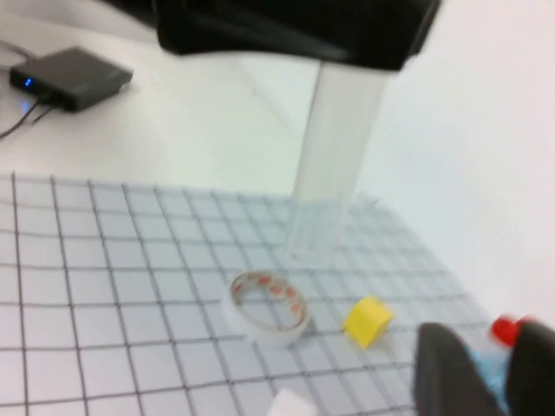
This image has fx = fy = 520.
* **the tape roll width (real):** 85 mm.
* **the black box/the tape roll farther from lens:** The black box.
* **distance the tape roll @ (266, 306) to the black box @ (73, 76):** 474 mm.
